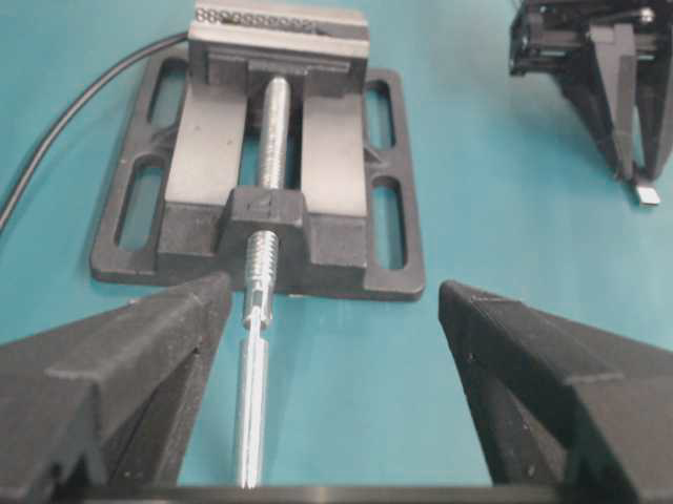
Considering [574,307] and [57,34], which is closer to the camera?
[574,307]

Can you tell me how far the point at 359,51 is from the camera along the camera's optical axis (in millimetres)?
384

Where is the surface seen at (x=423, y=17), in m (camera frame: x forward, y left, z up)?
(0.521, -0.077, 0.180)

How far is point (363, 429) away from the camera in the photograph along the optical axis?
0.296m

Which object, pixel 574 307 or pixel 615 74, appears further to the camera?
pixel 615 74

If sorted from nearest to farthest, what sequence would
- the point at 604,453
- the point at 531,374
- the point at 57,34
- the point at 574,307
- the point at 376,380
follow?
the point at 604,453 → the point at 531,374 → the point at 376,380 → the point at 574,307 → the point at 57,34

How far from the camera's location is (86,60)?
17.10 inches

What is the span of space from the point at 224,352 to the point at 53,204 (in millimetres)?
129

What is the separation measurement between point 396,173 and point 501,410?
0.881 ft

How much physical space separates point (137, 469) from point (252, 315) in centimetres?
15.1

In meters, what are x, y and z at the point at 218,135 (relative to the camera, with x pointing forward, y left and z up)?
(0.361, 0.057, 0.061)

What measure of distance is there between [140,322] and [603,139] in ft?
1.260

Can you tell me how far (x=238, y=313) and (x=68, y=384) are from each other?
0.238 m

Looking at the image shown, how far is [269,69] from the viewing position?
37.4 centimetres

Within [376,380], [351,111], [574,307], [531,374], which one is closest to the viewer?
[531,374]

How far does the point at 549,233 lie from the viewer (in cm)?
38.8

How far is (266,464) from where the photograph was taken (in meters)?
0.281

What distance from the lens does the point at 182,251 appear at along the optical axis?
31.1cm

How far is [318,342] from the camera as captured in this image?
0.322m

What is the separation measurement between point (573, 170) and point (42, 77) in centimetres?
34.1

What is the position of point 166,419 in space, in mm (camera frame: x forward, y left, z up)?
(130, 31, -34)

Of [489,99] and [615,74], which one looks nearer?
[615,74]

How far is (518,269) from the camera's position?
0.367m
